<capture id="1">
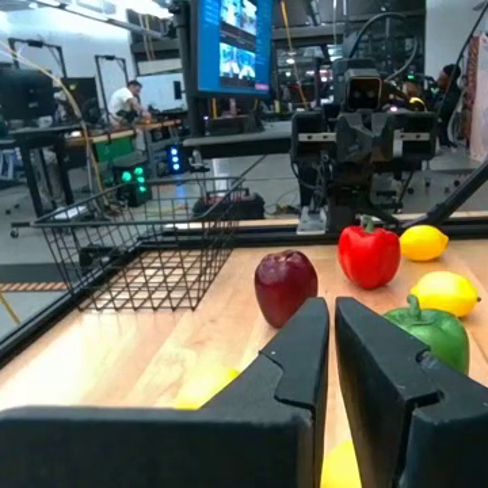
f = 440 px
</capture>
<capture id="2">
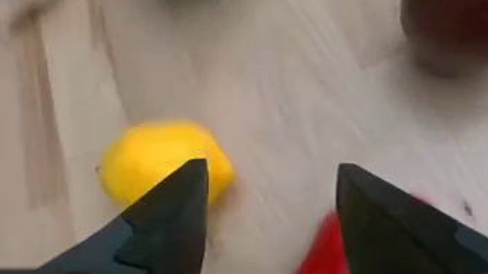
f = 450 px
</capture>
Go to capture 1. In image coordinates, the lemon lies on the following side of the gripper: right.
